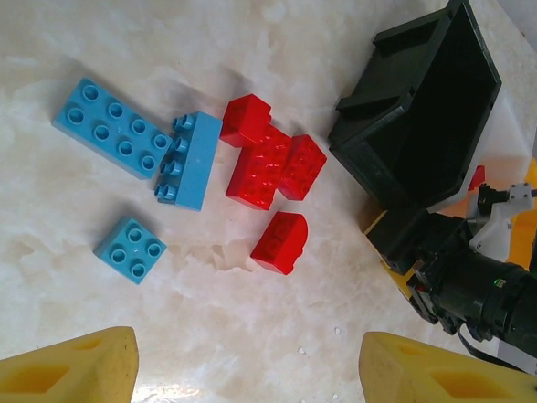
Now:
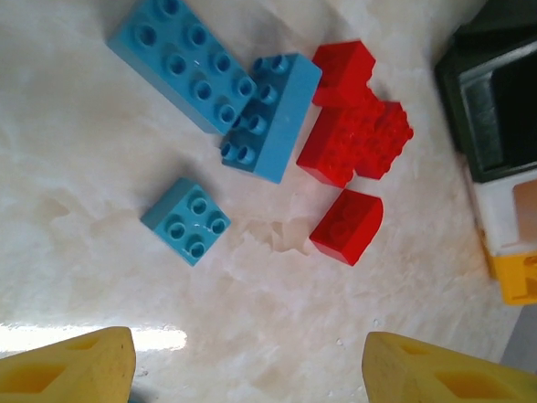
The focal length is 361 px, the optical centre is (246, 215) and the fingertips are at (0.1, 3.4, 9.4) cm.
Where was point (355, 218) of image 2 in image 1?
[284, 233]
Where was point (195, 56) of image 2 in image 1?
[118, 125]
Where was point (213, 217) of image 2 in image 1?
[149, 243]
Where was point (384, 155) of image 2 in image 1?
[301, 180]
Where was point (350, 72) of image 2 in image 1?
[248, 119]
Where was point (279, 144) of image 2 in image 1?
[194, 180]
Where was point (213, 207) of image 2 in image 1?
[148, 235]
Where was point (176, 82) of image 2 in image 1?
[105, 145]
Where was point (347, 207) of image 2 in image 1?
[278, 226]
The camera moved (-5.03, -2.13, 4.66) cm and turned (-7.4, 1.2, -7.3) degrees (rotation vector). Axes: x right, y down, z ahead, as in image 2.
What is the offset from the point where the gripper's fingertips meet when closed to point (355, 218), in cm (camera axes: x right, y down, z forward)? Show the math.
In image 1: (284, 233)
Lens distortion: small
Without the rotation = (284, 233) rotated by (7.4, -1.2, 7.3) degrees = (277, 191)
Parallax in x = 277 - 355 = -78 px
Pixels from centre = 277 - 246 = 31 px
Depth = (focal length * move right - pixels from centre * move ahead) / parallax = (361 * (-5.03) - 31 * 4.66) / (-78) = (-1815.83 - 144.46) / (-78) = -1960.29 / (-78) = 25.1 cm
Right of the camera = (x - centre x) * depth / focal length = (355 - 246) * 25.1 / 361 = 7.6 cm
Down from the camera = (y - centre y) * depth / focal length = (218 - 215) * 25.1 / 361 = 0.2 cm
From the fingertips = (right, down, depth) - fingertips = (7.6, 0.2, 25.1) - (0.1, 3.4, 9.4) = (7.5, -3.2, 15.7) cm
Would closing now pinch that exact spot? no
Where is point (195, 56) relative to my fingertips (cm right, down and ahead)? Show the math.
In image 1: (118, 125)
Lens distortion: small
Without the rotation = (118, 125) rotated by (7.4, -1.2, 7.3) degrees = (120, 56)
Parallax in x = 120 - 195 = -75 px
Pixels from centre = 120 - 246 = -126 px
Depth = (focal length * move right - pixels from centre * move ahead) / parallax = (361 * (-5.03) - (-126) * 4.66) / (-75) = (-1815.83 - (-587.16)) / (-75) = -1228.67 / (-75) = 16.4 cm
Right of the camera = (x - centre x) * depth / focal length = (195 - 246) * 16.4 / 361 = -2.3 cm
Down from the camera = (y - centre y) * depth / focal length = (56 - 215) * 16.4 / 361 = -7.2 cm
From the fingertips = (right, down, depth) - fingertips = (-2.3, -7.2, 16.4) - (0.1, 3.4, 9.4) = (-2.4, -10.6, 7.0) cm
Would closing now pinch that exact spot? no
